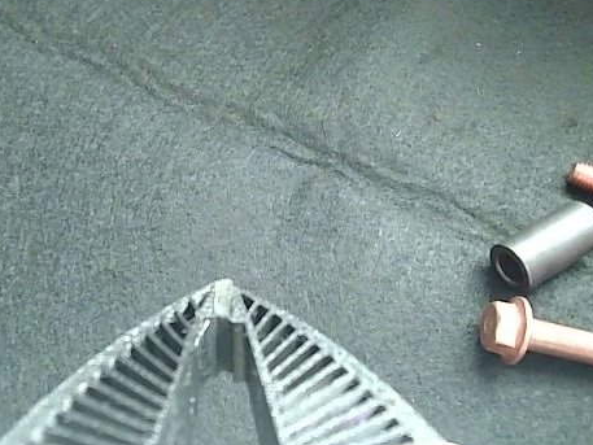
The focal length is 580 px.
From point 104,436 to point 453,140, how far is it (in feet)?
0.564

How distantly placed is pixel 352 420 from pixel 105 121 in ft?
0.552

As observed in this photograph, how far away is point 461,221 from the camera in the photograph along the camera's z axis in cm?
20.4

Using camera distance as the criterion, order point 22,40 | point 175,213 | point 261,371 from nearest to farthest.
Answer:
point 261,371 < point 175,213 < point 22,40

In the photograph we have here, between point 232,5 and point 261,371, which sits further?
point 232,5

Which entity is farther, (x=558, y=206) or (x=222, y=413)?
(x=558, y=206)

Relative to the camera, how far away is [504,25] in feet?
0.815

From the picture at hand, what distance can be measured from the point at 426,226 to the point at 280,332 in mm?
105

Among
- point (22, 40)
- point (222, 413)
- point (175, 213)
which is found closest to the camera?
point (222, 413)

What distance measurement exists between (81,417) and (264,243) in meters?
0.115

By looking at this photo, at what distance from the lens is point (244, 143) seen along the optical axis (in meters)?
0.216

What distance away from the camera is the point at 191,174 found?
0.210 metres

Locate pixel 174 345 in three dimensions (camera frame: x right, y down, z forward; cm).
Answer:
(-2.3, 2.3, 10.9)

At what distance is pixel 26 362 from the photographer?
0.178 m

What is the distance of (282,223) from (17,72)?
0.410 ft

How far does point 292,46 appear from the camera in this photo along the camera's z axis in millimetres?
240

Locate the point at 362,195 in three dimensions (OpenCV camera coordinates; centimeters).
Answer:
(2.3, -1.0, 20.8)

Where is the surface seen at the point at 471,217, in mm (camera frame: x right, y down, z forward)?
(61, -2, 205)

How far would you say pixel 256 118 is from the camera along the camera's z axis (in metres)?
0.222

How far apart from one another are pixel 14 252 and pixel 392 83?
15.2 cm

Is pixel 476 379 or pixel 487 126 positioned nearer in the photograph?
pixel 476 379

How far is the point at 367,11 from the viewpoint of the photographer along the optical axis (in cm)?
25.0

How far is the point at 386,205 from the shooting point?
0.206 m
